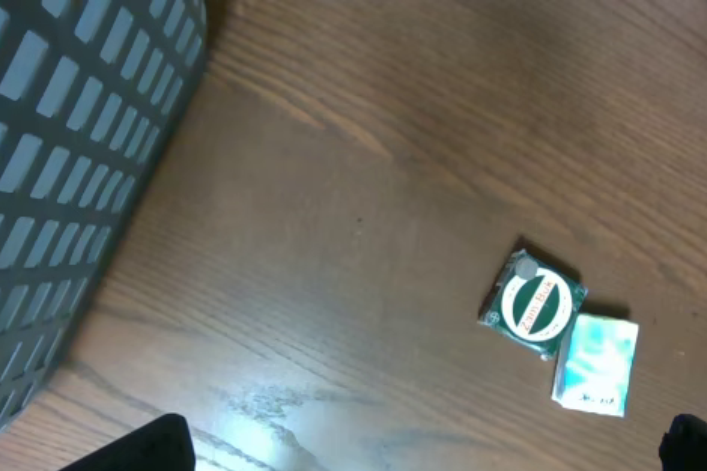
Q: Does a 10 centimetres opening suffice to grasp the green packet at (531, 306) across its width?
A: yes
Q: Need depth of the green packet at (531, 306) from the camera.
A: 37.7 centimetres
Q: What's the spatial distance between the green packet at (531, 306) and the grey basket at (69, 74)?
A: 31.1 centimetres
